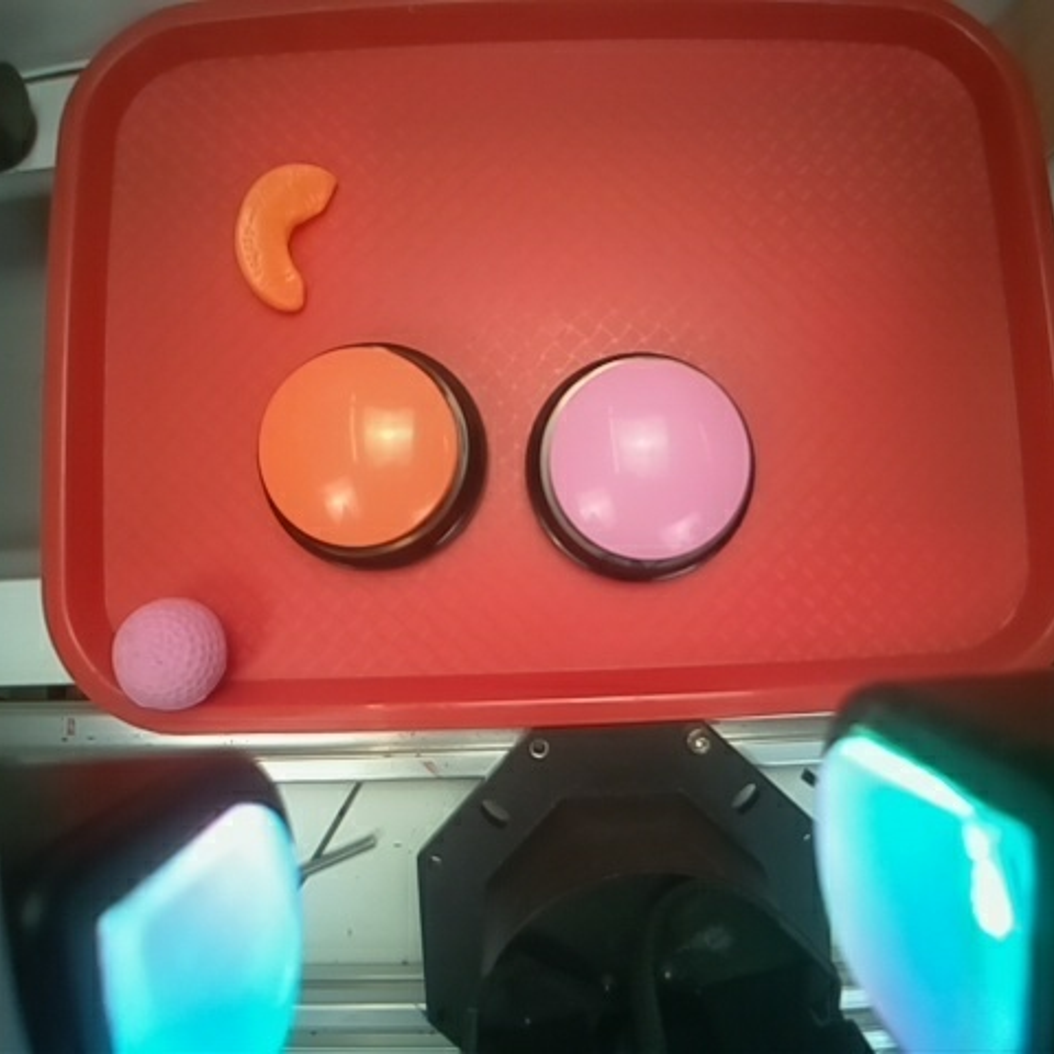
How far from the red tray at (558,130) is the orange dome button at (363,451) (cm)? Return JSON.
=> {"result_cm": 16.3}
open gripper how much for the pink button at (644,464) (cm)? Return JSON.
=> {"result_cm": 8.0}
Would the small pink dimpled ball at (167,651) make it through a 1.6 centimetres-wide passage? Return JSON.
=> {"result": false}
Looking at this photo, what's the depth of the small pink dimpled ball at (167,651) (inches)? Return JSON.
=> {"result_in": 9.8}
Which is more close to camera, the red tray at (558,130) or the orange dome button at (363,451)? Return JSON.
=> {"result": "orange dome button"}
